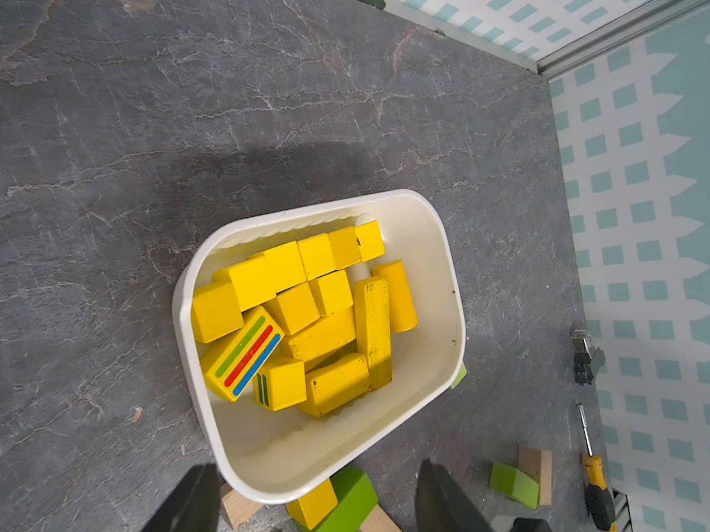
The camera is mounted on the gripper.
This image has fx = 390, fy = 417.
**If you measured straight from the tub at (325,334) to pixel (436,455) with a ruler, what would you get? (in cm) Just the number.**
20.0

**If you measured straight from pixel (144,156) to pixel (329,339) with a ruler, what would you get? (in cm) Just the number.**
18.9

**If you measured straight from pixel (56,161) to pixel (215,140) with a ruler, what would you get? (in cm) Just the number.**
10.7

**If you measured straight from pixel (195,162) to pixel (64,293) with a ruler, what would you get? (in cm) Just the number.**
12.2

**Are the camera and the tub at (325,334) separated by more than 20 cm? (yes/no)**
yes

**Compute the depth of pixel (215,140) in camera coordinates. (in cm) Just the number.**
28.9

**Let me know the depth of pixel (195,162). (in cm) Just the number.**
27.7

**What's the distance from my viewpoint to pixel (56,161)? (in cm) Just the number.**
21.8

